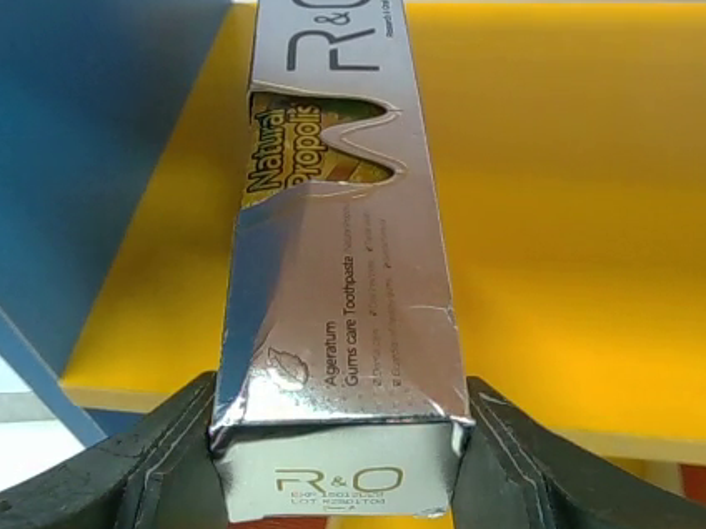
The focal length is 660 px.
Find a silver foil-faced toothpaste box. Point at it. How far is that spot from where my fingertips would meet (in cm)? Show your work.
Where the fingertips would meet: pixel (329, 379), depth ≈ 14.9 cm
Silver foil-faced toothpaste box: pixel (340, 411), depth ≈ 11.5 cm
Forward = object depth - fingertip depth = 11.5 - 14.9 = -3.4 cm
Right of the fingertips ≈ 0.3 cm
Down from the fingertips ≈ 0.1 cm
Total distance = √(forward² + right² + down²) = √((-3.4)² + 0.3² + 0.1²) = 3.4 cm
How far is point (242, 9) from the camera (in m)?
0.304
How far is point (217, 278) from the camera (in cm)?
19.9
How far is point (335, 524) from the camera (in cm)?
25.2
